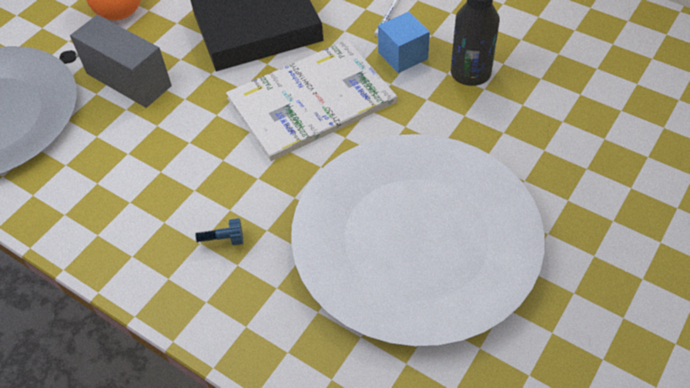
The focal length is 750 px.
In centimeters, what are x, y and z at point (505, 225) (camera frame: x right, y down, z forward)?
(17.4, 3.5, 81.5)

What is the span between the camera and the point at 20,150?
0.908 m

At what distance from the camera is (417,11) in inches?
41.05

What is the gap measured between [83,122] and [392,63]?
39.8 centimetres

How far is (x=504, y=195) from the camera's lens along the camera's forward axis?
2.741 ft

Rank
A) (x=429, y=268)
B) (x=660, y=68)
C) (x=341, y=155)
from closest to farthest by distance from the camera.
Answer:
(x=429, y=268)
(x=341, y=155)
(x=660, y=68)

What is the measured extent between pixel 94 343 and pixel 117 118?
0.763 metres

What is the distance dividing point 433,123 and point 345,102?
0.112 meters

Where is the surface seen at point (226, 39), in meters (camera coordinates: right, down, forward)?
(-0.153, -0.200, 0.976)

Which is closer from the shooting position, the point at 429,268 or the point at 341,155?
the point at 429,268

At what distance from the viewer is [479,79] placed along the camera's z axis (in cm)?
94.6

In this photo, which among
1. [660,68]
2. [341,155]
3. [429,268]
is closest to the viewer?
[429,268]

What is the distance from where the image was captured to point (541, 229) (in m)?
0.801

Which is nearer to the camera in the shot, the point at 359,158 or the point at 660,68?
the point at 359,158

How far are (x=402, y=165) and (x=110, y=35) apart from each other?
0.400 metres

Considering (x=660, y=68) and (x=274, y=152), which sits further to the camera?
(x=660, y=68)

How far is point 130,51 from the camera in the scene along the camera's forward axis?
3.015 feet

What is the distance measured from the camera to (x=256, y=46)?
3.216 feet

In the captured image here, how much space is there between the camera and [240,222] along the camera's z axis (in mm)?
827

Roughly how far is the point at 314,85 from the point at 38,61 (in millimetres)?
371

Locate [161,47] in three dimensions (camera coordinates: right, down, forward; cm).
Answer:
(-24.9, -19.9, 102.2)

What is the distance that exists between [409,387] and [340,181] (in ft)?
0.821

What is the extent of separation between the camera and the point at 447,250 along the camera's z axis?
80.7 centimetres
